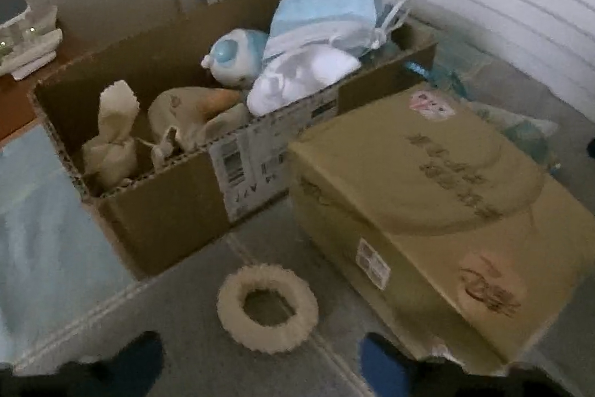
Q1. Which side of the cardboard box at pixel (450, 231) do I nudge, right or left, so it ends up closer to the middle of the image?
A1. right

Q2. To group a napkin with the cardboard box at pixel (450, 231), which side of the photo, right or left, should it be placed on?
A2. right

